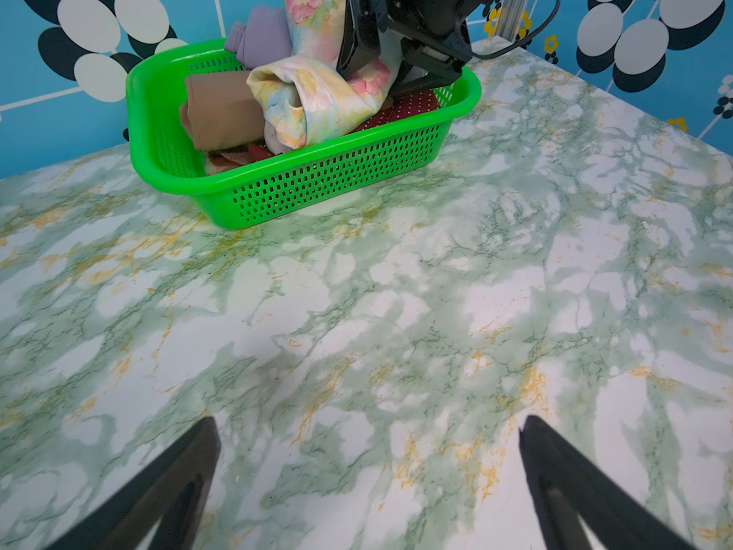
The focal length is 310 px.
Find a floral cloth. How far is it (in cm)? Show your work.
Location: (313, 106)
Edges: (285, 58), (382, 105)
Span in pixels = √((382 − 285)² + (105 − 58)²) = 108 px
True span ≈ 10.2 cm
Distance from the camera = focal length × true span ÷ span in pixels = 310 × 10.2 ÷ 108 = 29.3 cm
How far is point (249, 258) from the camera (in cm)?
33.5
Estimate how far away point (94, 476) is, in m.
0.224
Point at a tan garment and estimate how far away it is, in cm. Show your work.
Location: (221, 113)
Edges: (216, 72), (226, 148)
Span in pixels = √((226 − 216)² + (148 − 72)²) = 77 px
True span ≈ 7.9 cm
Distance from the camera = focal length × true span ÷ span in pixels = 310 × 7.9 ÷ 77 = 31.8 cm
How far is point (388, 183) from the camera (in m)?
0.410
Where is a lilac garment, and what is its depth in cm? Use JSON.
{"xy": [258, 42], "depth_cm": 36.5}
